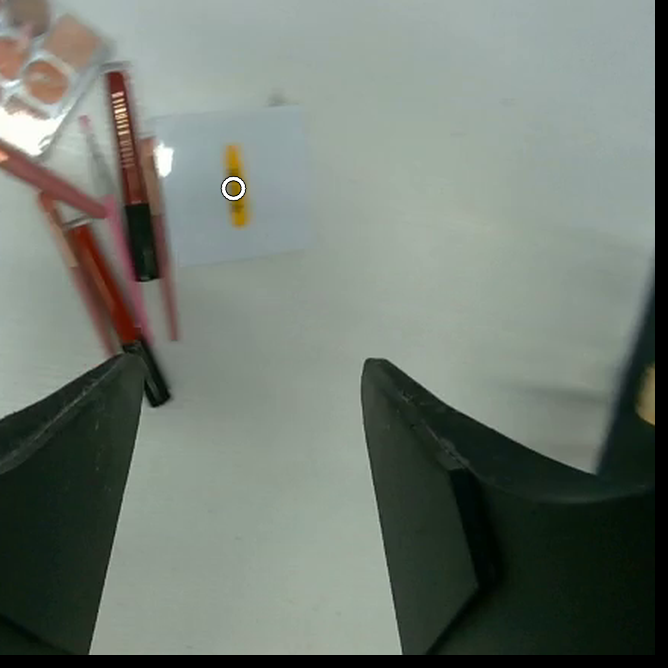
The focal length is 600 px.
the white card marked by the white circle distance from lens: 29.8 centimetres
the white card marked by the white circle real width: 7.5 centimetres
